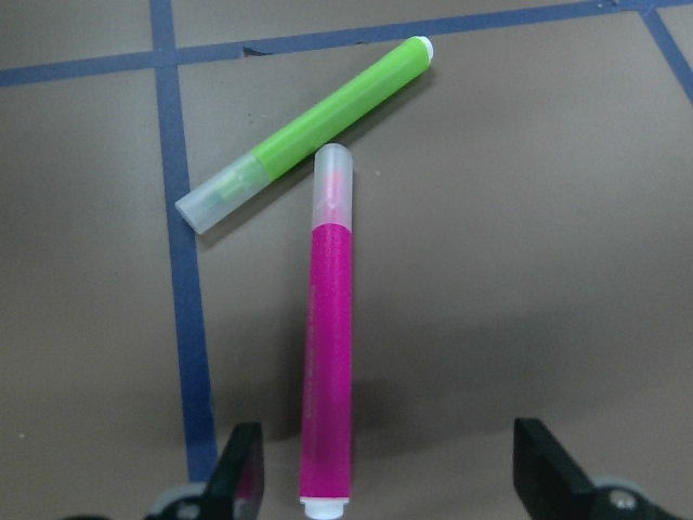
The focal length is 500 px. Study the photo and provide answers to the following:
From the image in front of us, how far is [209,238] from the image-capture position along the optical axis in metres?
0.198

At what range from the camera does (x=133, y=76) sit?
8.95 inches

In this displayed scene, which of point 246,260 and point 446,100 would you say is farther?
point 446,100

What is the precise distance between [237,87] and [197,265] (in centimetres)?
8.7

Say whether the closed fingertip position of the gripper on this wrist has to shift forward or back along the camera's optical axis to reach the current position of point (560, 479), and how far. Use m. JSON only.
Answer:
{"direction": "back", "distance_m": 0.043}

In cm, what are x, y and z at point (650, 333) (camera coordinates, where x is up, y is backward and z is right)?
(-2.8, -19.0, 11.4)

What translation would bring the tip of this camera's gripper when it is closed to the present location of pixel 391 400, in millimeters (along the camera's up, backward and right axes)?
(8, -17, 3)

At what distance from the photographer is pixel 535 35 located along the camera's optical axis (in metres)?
0.247

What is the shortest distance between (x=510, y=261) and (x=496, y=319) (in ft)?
0.082

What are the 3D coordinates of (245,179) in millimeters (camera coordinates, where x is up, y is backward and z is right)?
(31, -195, -40)

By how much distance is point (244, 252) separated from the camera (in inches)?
7.74

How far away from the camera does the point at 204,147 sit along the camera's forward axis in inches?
8.43

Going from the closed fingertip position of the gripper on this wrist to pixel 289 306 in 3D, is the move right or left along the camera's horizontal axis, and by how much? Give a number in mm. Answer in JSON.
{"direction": "left", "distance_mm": 34}

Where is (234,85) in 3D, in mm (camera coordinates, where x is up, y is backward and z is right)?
(79, -228, -52)

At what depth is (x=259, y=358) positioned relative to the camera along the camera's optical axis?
0.594 ft

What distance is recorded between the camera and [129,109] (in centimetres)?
22.0

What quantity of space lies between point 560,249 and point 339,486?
124mm

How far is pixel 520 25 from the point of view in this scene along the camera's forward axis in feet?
0.818

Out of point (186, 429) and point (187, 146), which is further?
point (187, 146)

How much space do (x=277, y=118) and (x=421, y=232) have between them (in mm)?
81

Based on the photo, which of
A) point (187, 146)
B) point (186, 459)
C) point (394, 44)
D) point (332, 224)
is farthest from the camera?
point (394, 44)

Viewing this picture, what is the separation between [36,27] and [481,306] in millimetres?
240

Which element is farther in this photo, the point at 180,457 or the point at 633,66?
the point at 633,66

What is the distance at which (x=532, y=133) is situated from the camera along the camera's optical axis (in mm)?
224

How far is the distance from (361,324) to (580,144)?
0.128 metres

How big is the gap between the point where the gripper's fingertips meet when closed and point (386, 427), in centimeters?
1.4

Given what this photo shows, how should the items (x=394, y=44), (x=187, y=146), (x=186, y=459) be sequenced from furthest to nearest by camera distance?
(x=394, y=44)
(x=187, y=146)
(x=186, y=459)
